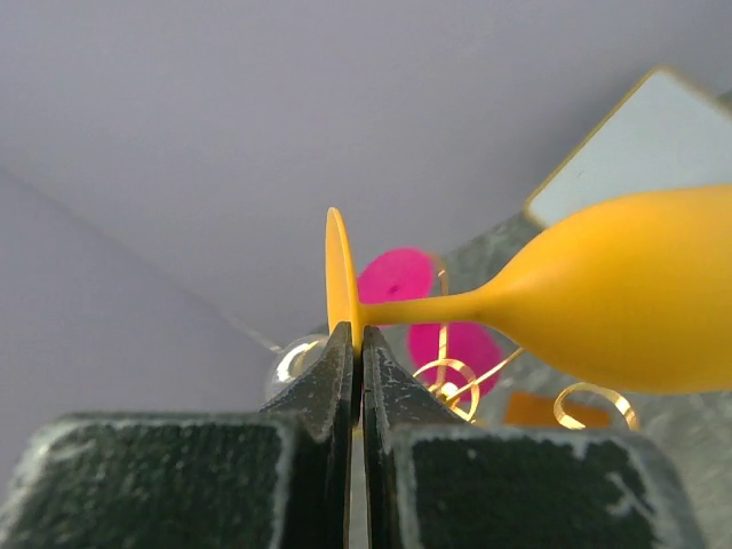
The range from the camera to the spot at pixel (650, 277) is 13.7 centimeters.
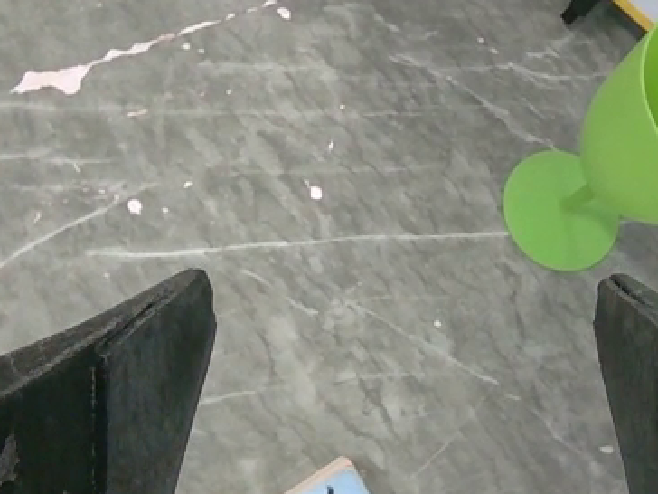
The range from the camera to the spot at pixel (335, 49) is 41.8 centimeters.
